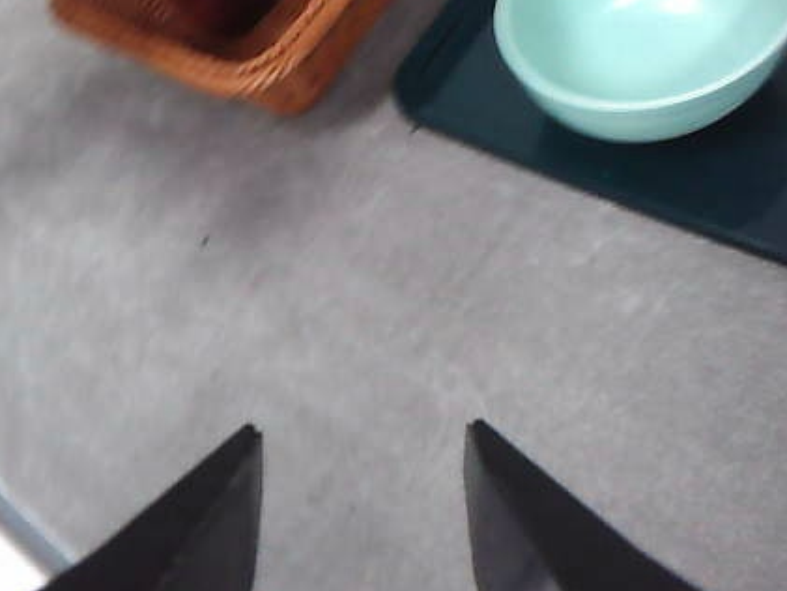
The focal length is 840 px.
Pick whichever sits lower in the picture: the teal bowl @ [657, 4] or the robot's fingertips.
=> The robot's fingertips
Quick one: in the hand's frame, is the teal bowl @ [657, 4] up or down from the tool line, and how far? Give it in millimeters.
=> up: 36
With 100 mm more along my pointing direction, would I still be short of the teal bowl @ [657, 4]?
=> Yes
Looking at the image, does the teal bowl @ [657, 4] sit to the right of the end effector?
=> Yes
